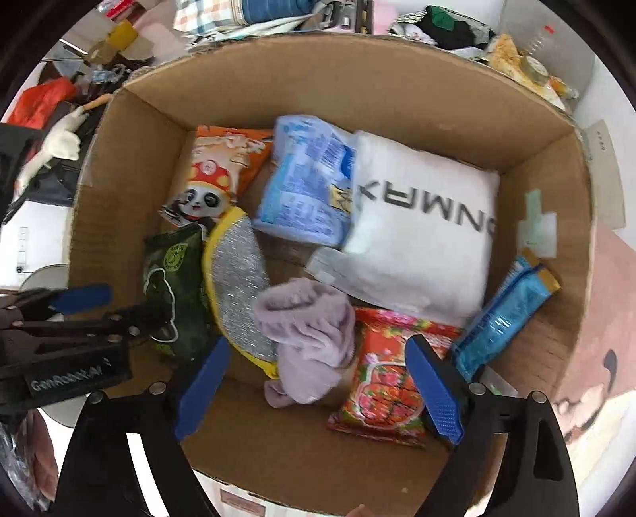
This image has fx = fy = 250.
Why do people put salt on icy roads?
Salt lowers the freezing point of water, which helps the ice melt.
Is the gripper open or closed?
Open
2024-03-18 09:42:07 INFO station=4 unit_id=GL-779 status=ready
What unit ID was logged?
GL-779
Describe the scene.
An open cardboard box holds several colourful packets, a white bag with black lettering, a crumpled lilac cloth and a silvery item with yellow edging. Black gripper parts with blue pads reach in from the bottom of the view. Assorted clutter surrounds the box.
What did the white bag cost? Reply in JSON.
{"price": null, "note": "can't tell from the photo"}
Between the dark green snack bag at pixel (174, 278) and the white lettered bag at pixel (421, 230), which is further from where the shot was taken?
the dark green snack bag
